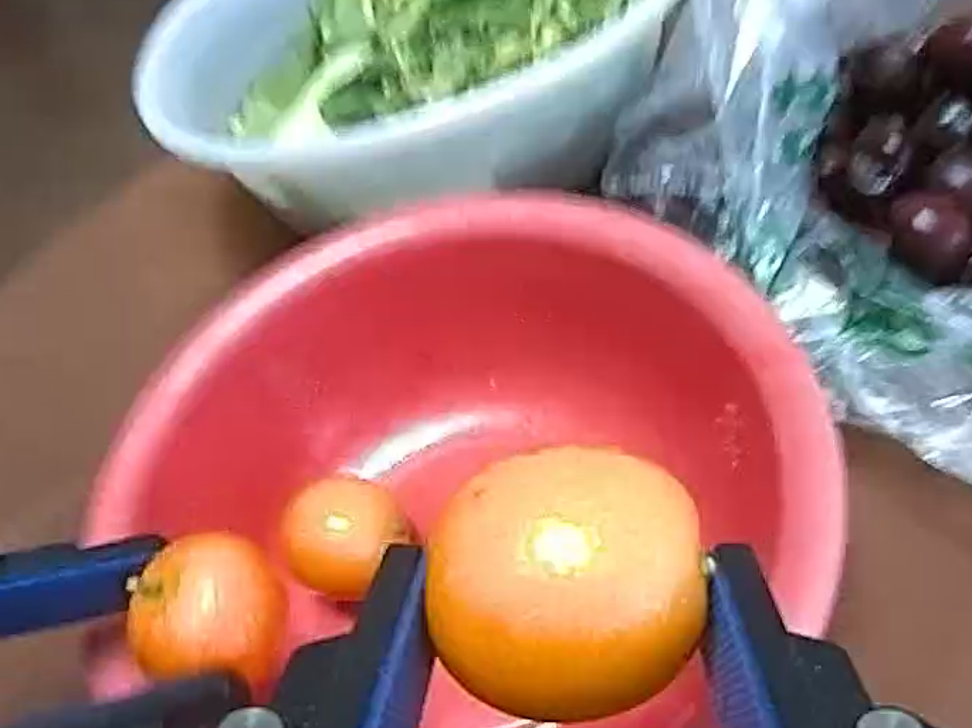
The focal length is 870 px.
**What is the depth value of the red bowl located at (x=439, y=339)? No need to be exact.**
11 inches from the camera.

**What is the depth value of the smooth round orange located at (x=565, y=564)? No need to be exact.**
4 inches from the camera.

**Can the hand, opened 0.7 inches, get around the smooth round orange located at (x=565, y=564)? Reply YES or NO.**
NO.

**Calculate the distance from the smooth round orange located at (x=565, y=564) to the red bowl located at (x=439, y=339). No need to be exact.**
Best guess: 7 inches.

